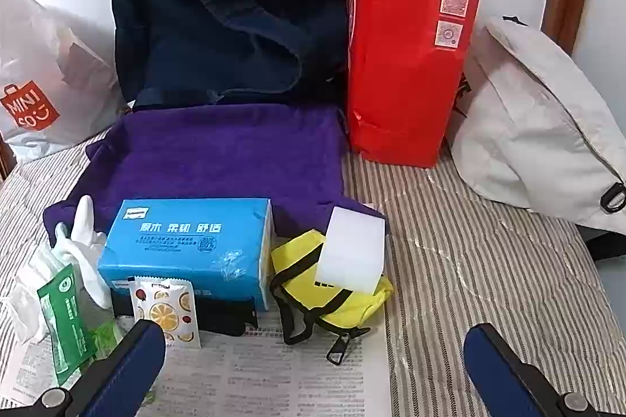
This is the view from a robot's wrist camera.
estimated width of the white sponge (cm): 5
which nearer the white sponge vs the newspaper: newspaper
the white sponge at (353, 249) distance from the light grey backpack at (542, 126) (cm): 23
